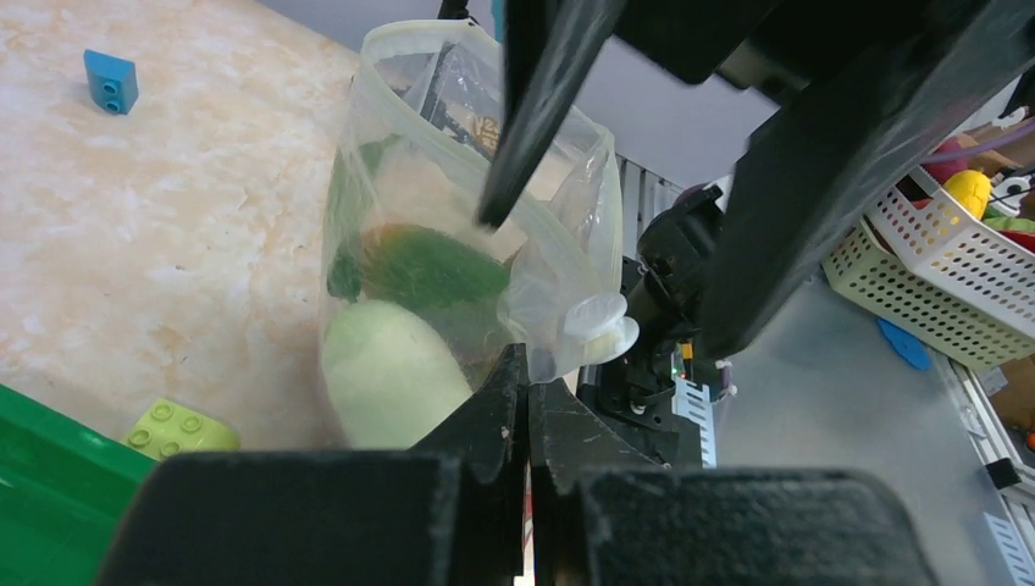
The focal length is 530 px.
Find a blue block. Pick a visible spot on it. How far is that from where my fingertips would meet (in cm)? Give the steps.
Where the fingertips would meet: at (526, 361), depth ≈ 14.9 cm
Blue block: at (110, 78), depth ≈ 40.0 cm
Ahead = object depth - fingertip depth = 40.0 - 14.9 = 25.1 cm
Right of the fingertips ≈ -31.9 cm
Down from the fingertips ≈ -18.4 cm
Straight-line distance = √(ahead² + right² + down²) = √(25.1² + (-31.9)² + (-18.4)²) = 44.6 cm
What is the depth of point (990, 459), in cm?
61.8
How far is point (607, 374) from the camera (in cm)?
44.7
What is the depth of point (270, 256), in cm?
39.5
